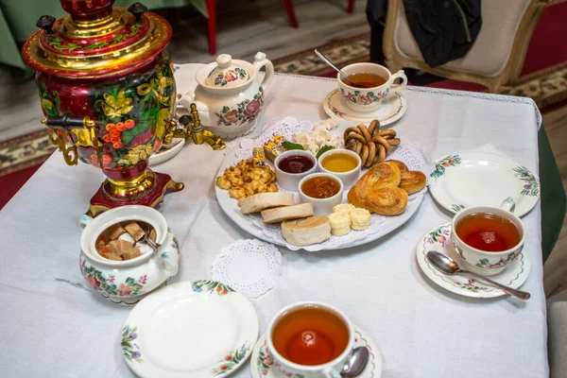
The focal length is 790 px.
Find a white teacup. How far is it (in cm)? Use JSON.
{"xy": [483, 256], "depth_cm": 97.1}
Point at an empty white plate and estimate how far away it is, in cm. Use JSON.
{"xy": [483, 182], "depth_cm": 115.4}
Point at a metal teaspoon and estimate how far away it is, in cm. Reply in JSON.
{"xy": [455, 269], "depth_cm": 101.1}
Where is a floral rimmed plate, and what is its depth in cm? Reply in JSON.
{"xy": [465, 281], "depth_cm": 100.2}
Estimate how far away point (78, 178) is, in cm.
124.1
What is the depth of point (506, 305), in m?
0.982
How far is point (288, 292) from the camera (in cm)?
102.6
